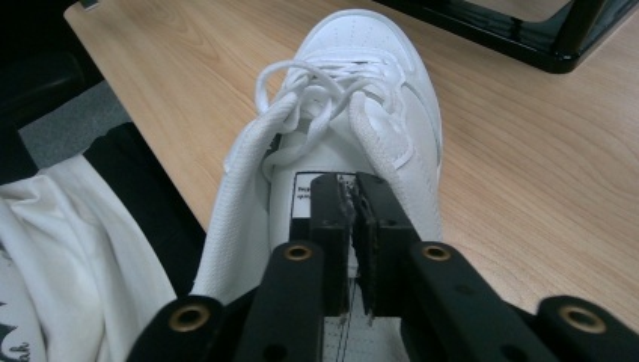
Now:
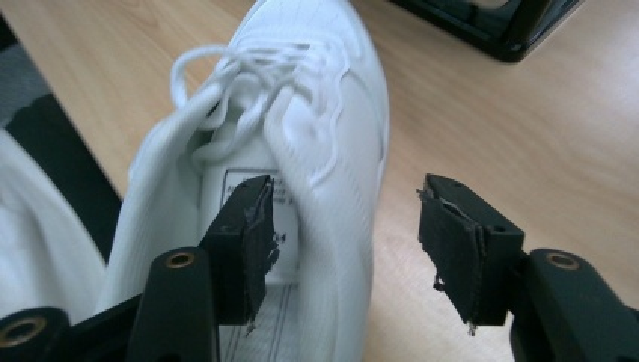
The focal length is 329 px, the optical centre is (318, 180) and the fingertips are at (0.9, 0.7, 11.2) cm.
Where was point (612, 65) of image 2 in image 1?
out of view
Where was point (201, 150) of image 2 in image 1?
[271, 156]
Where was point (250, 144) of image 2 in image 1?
[318, 148]
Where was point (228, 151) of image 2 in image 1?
[298, 155]
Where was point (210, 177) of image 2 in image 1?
[279, 181]
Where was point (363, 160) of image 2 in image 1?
[428, 158]
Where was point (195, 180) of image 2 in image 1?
[264, 185]
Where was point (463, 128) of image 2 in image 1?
[516, 137]
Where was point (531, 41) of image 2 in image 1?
[581, 51]
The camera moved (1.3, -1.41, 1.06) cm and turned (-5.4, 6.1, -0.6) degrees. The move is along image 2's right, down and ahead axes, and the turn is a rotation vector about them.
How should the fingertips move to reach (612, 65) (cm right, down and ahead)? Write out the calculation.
In image 1: out of view, so can't triangulate
Estimated depth ≈ 23.1 cm
Right of the camera ≈ 20.8 cm
Down from the camera ≈ -8.2 cm
From the fingertips = (right, down, depth) - fingertips = (20.8, -8.2, 23.1) - (0.9, 0.7, 11.2) = (19.9, -8.9, 11.9) cm
Between the fingers? no
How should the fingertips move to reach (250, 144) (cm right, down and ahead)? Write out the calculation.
In image 1: (318, 148)
Lens distortion: small
Without the rotation = (318, 148) rotated by (5.4, -6.1, 0.6) degrees = (283, 116)
Disparity in x = 283 - 250 = 33 px
Pixels from centre = 283 - 318 = -35 px
Depth = (focal length × move right - pixels from centre × move ahead) / disparity = (329 × 1.3 - (-35) × 1.06) / 33 = (427.7 - (-37.1)) / 33 = 464.8 / 33 = 14.1 cm
Right of the camera = (x - centre x) × depth / focal length = (250 - 318) × 14.1 / 329 = -2.9 cm
Down from the camera = (y - centre y) × depth / focal length = (144 - 180) × 14.1 / 329 = -1.5 cm
From the fingertips = (right, down, depth) - fingertips = (-2.9, -1.5, 14.1) - (0.9, 0.7, 11.2) = (-3.8, -2.2, 2.9) cm
Between the fingers? no
